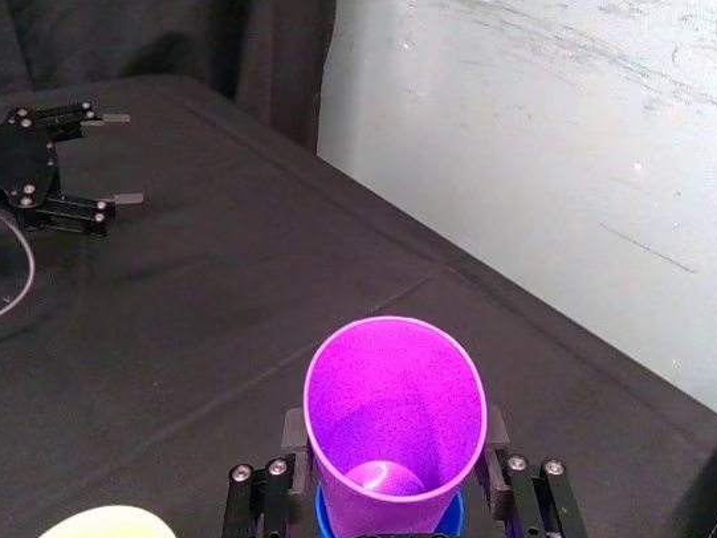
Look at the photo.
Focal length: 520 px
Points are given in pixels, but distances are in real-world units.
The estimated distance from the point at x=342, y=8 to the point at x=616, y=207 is 56.8 centimetres.
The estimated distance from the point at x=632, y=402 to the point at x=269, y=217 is 36.0 centimetres.
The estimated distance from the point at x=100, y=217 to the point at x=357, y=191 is 30.6 centimetres.
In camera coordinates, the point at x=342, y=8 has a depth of 89.4 centimetres.
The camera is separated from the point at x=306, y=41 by 79.5 centimetres.
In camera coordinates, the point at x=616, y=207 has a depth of 65.1 centimetres.
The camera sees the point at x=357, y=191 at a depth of 58.7 centimetres.
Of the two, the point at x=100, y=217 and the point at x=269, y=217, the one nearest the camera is the point at x=100, y=217.
